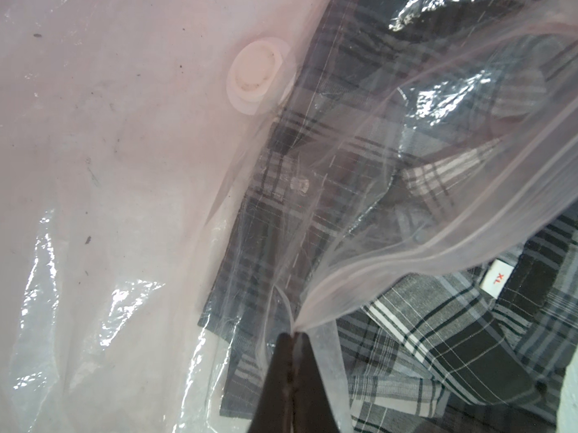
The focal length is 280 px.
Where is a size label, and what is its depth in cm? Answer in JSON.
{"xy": [500, 272], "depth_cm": 15.6}
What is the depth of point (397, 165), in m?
0.154
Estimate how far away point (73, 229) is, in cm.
21.5
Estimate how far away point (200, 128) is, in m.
0.208
